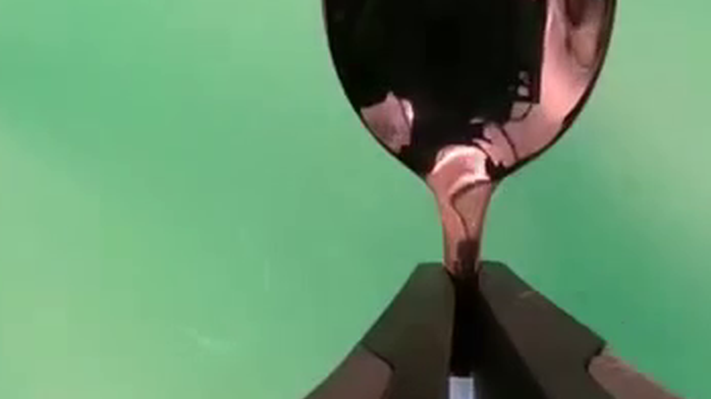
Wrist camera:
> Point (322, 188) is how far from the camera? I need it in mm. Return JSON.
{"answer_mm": 207}
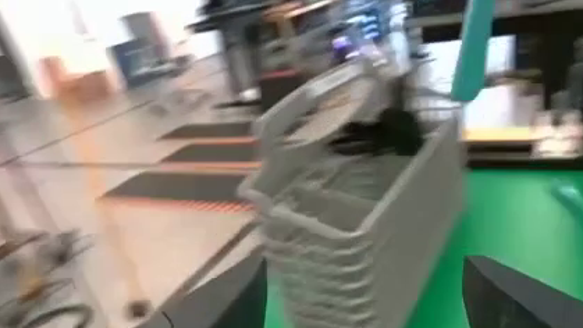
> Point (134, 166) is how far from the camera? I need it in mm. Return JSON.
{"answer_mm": 3868}
